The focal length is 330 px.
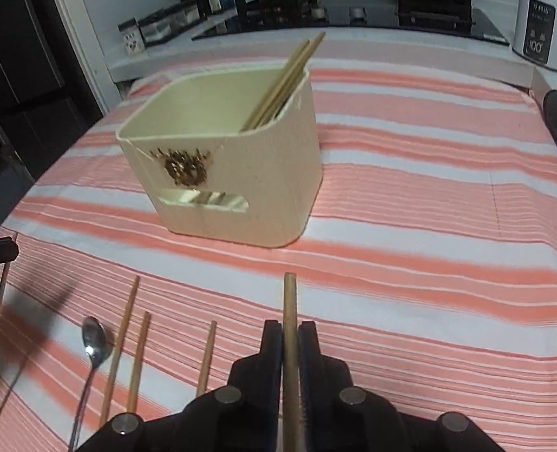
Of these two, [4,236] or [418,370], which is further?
[4,236]

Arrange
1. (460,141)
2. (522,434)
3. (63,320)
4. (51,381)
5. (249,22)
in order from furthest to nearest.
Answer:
(249,22)
(460,141)
(63,320)
(51,381)
(522,434)

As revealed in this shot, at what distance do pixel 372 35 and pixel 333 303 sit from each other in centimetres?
54.3

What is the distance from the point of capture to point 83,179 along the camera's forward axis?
0.466m

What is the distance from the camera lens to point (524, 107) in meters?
0.405

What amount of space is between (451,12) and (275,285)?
2.570ft

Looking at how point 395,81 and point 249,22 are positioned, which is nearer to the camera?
point 395,81

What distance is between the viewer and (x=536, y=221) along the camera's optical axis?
26.2 centimetres

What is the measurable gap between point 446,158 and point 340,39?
1.148 feet

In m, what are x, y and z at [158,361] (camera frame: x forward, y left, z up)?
(0.250, 0.101, -0.112)

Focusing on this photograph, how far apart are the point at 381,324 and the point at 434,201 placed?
0.478 ft

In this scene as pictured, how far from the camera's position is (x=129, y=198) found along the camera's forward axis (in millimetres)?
403

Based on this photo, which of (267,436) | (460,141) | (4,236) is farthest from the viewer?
(4,236)

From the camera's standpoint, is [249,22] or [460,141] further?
[249,22]

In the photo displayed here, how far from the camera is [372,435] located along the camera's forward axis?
0.189ft

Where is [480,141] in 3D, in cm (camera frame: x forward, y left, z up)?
(36.4, -25.8, 11.2)

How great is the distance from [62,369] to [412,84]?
2.027ft

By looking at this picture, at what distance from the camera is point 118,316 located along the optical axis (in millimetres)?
287

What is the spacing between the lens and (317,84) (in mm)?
523

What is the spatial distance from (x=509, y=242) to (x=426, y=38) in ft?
1.551

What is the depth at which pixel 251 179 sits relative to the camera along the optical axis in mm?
254

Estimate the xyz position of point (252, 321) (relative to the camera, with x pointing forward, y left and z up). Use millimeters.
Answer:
(264, 21, -77)

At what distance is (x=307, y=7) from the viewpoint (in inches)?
30.53
